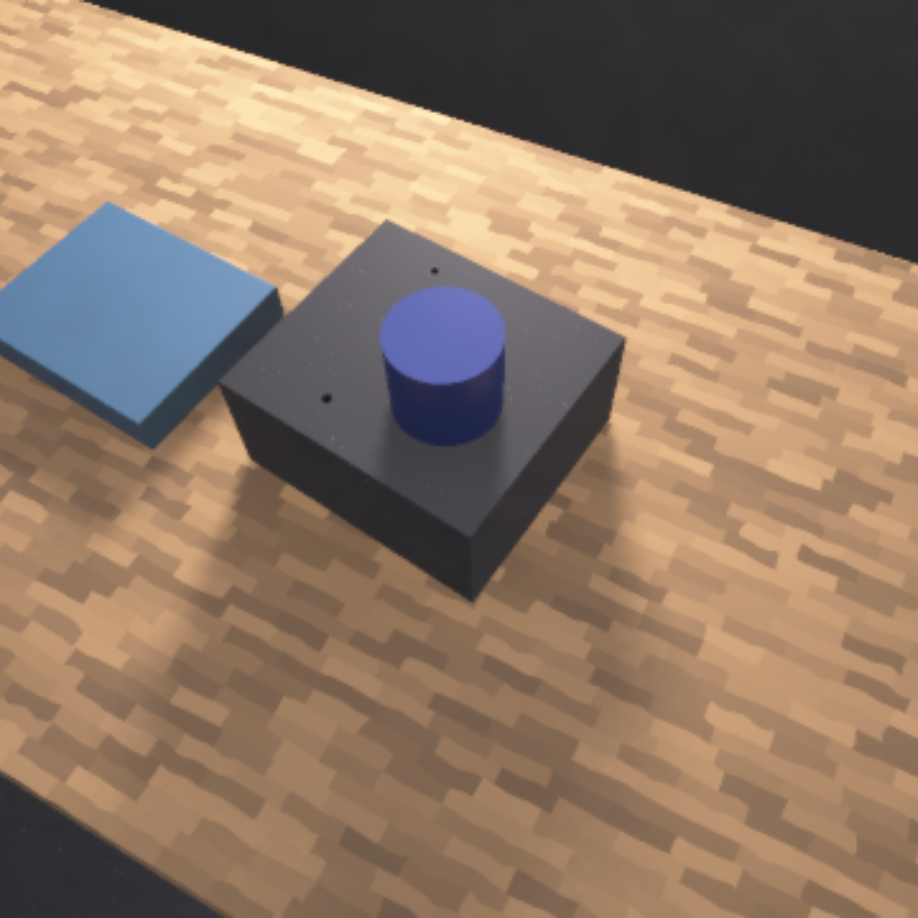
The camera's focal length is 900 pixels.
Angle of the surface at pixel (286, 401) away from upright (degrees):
90
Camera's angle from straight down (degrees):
32
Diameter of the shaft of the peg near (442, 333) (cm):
5
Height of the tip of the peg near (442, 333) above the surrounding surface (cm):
5
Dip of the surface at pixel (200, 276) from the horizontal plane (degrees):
0
